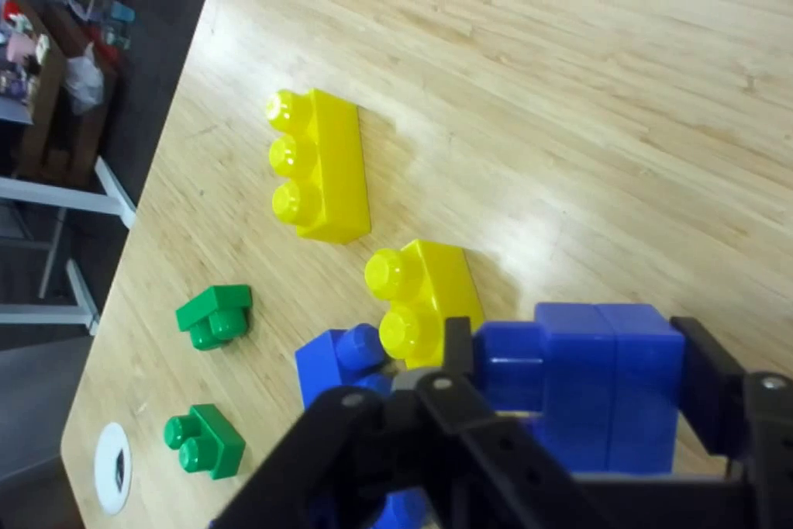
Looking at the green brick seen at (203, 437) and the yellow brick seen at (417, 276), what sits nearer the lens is the yellow brick.
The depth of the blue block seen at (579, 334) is 147 millimetres.
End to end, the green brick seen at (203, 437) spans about 62 millimetres.
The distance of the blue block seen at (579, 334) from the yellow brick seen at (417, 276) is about 161 millimetres.
